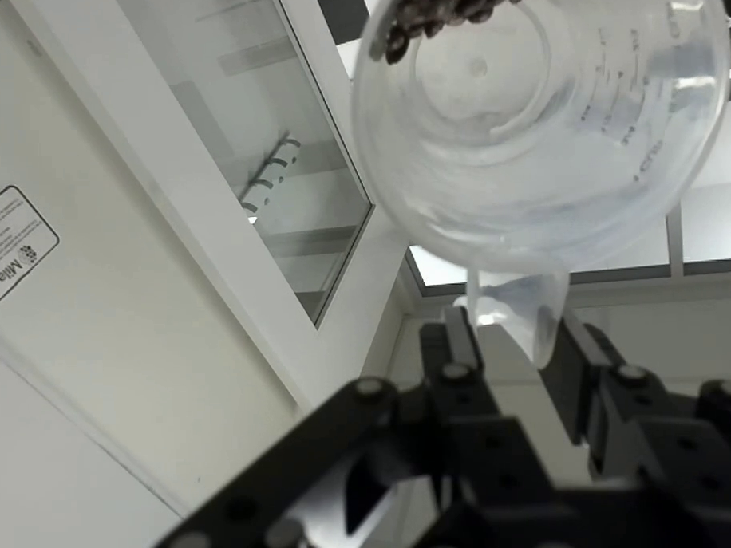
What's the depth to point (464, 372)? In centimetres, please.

12.5 cm

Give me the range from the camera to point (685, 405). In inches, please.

4.6 in

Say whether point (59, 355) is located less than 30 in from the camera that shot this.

no

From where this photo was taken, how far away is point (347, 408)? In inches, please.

4.5 in

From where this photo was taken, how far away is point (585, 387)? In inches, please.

5.0 in

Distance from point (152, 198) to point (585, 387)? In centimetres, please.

193.3 cm

